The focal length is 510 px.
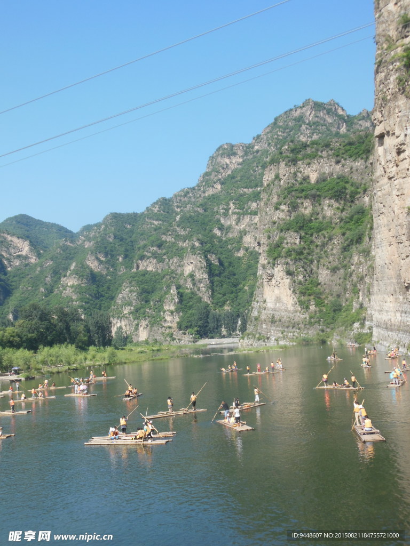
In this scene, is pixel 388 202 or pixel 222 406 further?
pixel 388 202

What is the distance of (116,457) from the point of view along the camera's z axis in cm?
3073

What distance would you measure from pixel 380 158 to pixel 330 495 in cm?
5525

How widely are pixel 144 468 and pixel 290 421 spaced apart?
39.0ft

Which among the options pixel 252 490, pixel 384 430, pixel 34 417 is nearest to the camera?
pixel 252 490

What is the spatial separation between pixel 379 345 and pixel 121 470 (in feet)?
188

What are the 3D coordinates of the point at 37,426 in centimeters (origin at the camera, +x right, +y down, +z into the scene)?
(-1382, 1267, 4222)

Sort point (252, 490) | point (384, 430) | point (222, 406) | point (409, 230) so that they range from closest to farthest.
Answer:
point (252, 490) → point (384, 430) → point (222, 406) → point (409, 230)

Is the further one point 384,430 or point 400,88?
point 400,88

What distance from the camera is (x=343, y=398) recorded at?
42312 millimetres

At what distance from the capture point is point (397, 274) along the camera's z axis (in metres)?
65.7

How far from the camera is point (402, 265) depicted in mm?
61000

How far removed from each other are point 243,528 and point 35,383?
66007 mm

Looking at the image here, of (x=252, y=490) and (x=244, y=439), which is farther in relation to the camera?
(x=244, y=439)

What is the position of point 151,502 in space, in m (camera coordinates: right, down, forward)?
(-2.37, 10.22, 22.78)

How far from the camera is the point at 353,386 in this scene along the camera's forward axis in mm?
46719

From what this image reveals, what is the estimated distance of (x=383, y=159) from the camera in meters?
66.4

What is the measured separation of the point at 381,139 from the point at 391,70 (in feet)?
28.3

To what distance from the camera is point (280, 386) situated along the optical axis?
2074 inches

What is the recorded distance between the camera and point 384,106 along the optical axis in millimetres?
64125

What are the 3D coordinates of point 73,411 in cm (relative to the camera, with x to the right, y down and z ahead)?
(-1236, 1312, 4822)

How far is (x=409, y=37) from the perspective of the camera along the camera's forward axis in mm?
59188

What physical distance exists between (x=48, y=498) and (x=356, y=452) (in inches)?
610
